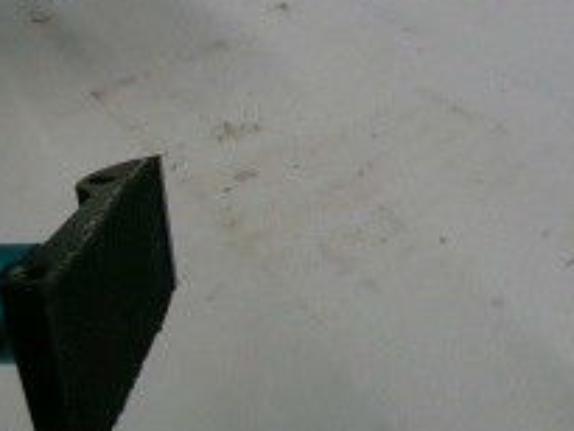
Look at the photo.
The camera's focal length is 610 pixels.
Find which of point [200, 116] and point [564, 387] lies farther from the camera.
Point [200, 116] is the farther one.
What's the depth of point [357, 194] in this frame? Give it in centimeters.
That's 23.5 cm.
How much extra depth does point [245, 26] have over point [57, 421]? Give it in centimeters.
Something like 25.9 cm.
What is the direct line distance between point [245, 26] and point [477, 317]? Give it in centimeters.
approx 21.5 cm
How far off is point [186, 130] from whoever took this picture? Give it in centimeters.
About 27.2 cm from the camera.
